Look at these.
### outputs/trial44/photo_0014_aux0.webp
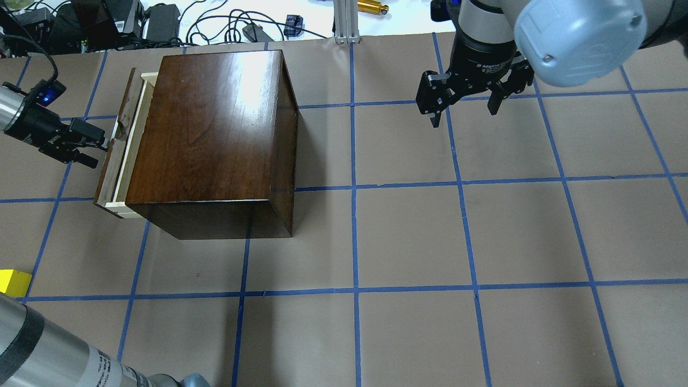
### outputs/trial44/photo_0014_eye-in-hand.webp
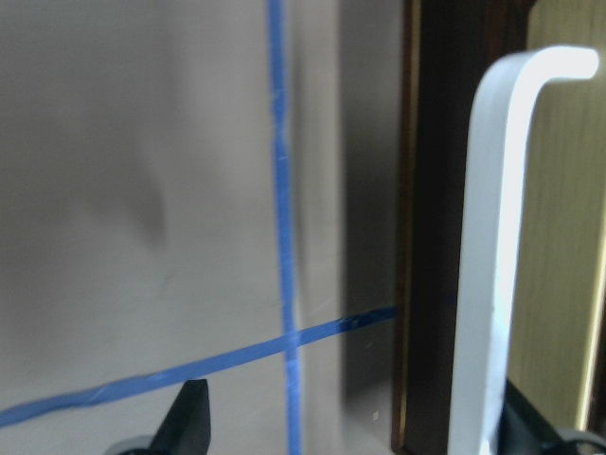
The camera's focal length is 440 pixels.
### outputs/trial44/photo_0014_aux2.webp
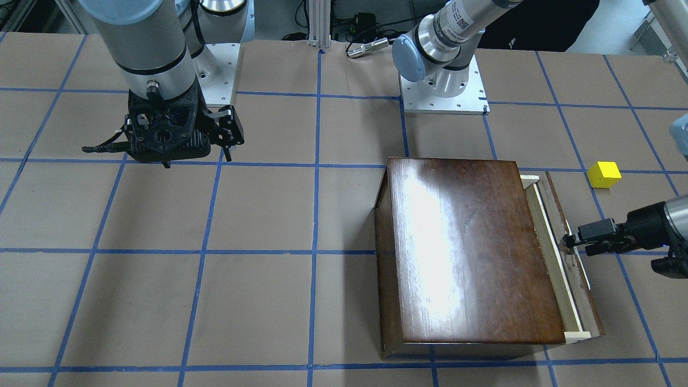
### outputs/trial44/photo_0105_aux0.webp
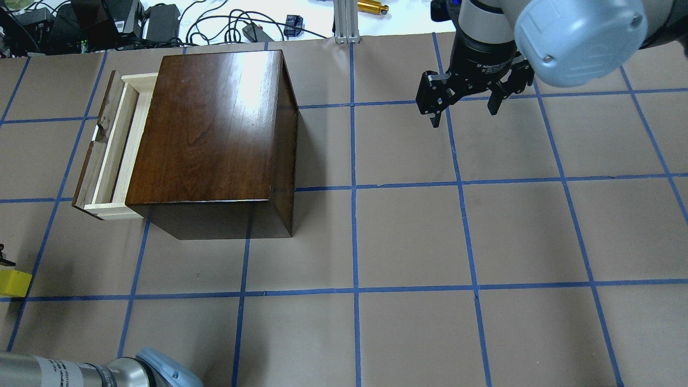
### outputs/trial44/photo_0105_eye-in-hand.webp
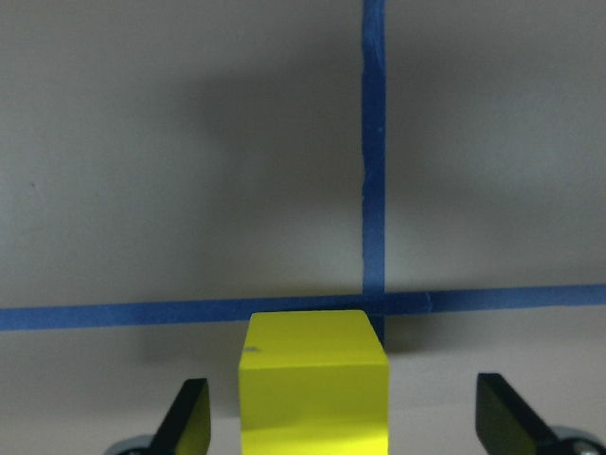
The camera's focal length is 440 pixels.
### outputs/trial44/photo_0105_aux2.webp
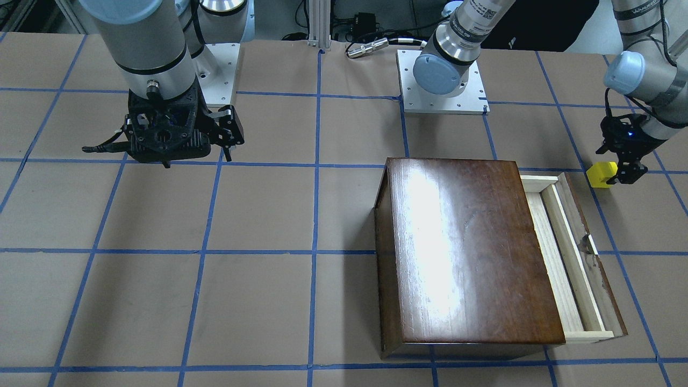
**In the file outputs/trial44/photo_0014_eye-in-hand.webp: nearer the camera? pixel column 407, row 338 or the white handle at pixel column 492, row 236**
the white handle at pixel column 492, row 236

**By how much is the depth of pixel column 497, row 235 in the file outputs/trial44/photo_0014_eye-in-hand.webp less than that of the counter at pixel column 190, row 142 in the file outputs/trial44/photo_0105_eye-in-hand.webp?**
52 millimeters

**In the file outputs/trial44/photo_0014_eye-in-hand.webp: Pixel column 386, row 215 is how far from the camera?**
roughly 297 millimeters

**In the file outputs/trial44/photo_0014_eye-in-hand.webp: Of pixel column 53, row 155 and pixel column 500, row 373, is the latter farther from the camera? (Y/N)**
N

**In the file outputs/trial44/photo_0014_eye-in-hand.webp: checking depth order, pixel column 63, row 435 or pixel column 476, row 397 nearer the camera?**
pixel column 476, row 397

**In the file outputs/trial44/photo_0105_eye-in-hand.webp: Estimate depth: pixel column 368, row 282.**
roughly 190 millimeters

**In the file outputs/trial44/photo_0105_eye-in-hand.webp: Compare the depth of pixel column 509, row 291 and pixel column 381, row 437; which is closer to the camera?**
pixel column 381, row 437

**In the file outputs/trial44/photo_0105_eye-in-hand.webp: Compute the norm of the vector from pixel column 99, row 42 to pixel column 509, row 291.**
roughly 198 millimeters

